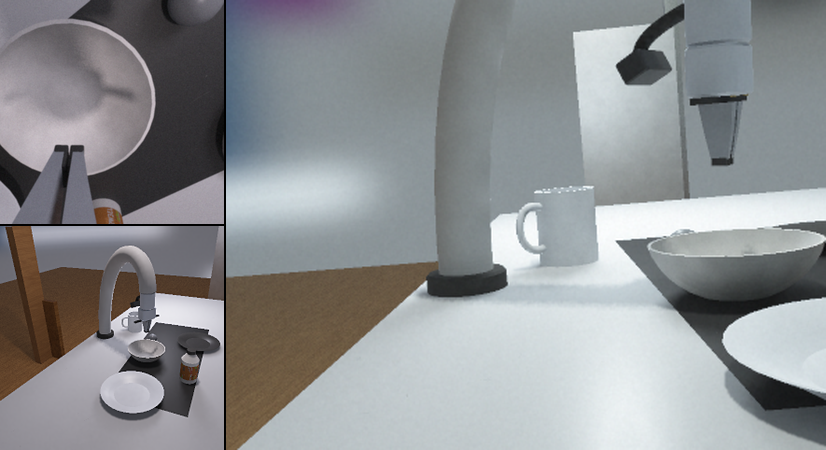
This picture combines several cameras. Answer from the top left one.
[request] Give me the depth of the bowl at column 68, row 94. Measure in cm. Number only.
[reply] 21.2
[request] Determine the left-right offset of the bowl at column 68, row 94 from the fingertips. Measure in cm. Number only. Count left as positive.
[reply] +1.2
